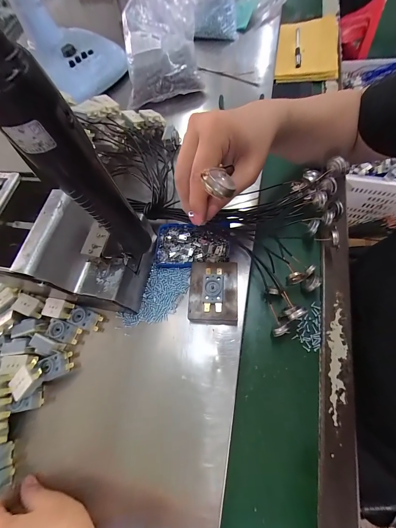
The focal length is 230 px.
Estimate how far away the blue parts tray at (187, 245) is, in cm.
35.8
